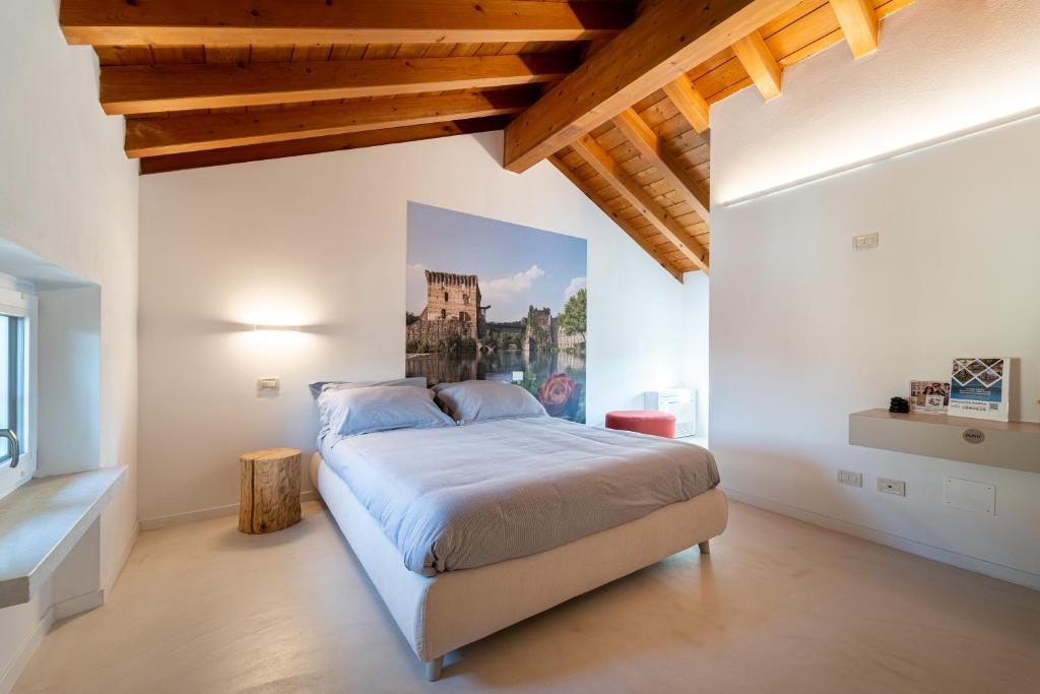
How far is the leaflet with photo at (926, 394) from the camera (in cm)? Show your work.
Endpoints: (909, 396), (948, 396)
Physical size: about 21.9 cm
Size in pixels = 948 - 909 = 39 px
Focal length: about 440 px
Distance from the camera = focal length * physical size / size in pixels = 440 * 21.9 / 39 = 247.1 cm
